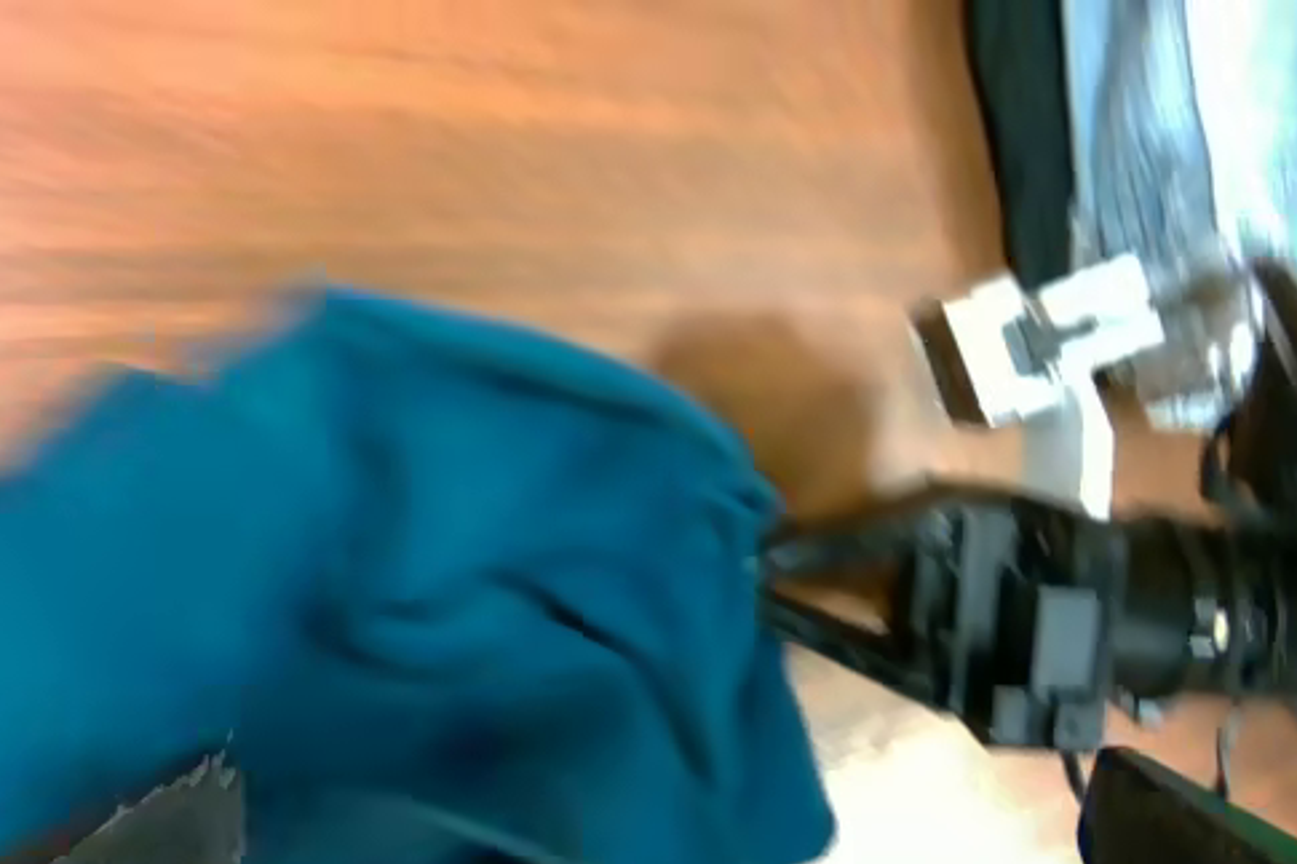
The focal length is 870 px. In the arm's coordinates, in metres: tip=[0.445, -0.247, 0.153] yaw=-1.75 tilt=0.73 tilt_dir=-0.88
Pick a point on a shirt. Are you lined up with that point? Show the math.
Shirt: pixel (348, 616)
Spot straight below the gripper: (371, 650)
Gap right in the image: about -0.006 m
Gap up in the image: about 0.009 m
Image right, in the arm's axes = (cos(yaw), sin(yaw)) = (cos(-1.75), sin(-1.75)) = (-0.178, -0.984)
Image up, in the arm's axes = (-sin(yaw), cos(yaw)) = (0.984, -0.178)
Move = gap right * image right + gap up * image up = -0.006 * (-0.178, -0.984) + 0.009 * (0.984, -0.178) = (0.010, 0.004) m
Goal = tip + move = (0.445, -0.247) + (0.010, 0.004) = (0.455, -0.243) m
Distance to move = sqrt(0.010^2 + 0.004^2) = 0.011 m
Lined up (within 0.02 m)? 0.011 < 0.02, so yes
